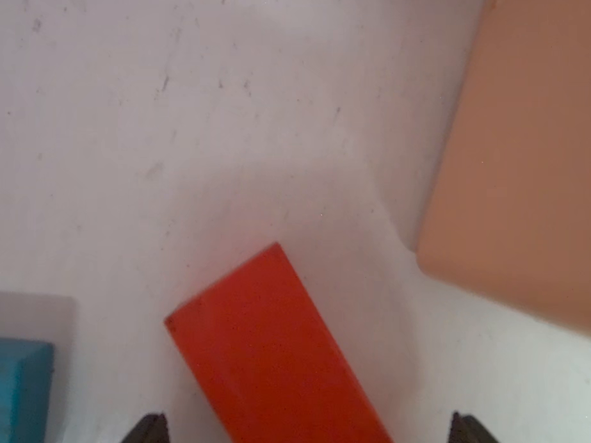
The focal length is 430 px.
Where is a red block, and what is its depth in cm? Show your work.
Position in the image: (253, 338)
Edge pixels: (233, 441), (352, 372)
Span in pixels = √((352 - 233)² + (441 - 372)²) = 138 px
True span ≈ 2.9 cm
Depth = focal length · true span / span in pixels = 430 · 2.9 / 138 = 9.0 cm
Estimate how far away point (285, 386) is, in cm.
9.3
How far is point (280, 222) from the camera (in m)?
0.107
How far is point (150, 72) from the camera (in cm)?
10.6
